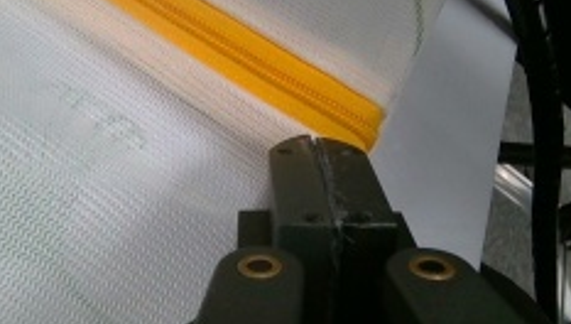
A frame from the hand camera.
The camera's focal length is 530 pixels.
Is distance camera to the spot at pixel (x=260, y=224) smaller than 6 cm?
No.

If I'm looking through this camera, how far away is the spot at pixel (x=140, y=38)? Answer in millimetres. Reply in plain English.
The z-distance from the camera to the spot at pixel (x=140, y=38) is 112 mm.

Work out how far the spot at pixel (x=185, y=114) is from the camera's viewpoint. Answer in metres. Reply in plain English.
The distance from the camera to the spot at pixel (x=185, y=114) is 0.109 m.

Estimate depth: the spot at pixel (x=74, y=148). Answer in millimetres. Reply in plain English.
The camera sees the spot at pixel (x=74, y=148) at a depth of 95 mm.

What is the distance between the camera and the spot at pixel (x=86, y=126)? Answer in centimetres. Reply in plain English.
Relative to the camera, the spot at pixel (x=86, y=126) sits at a depth of 9.8 cm.

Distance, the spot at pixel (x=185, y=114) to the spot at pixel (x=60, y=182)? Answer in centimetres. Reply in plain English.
distance from the spot at pixel (x=185, y=114) to the spot at pixel (x=60, y=182) is roughly 2.9 cm

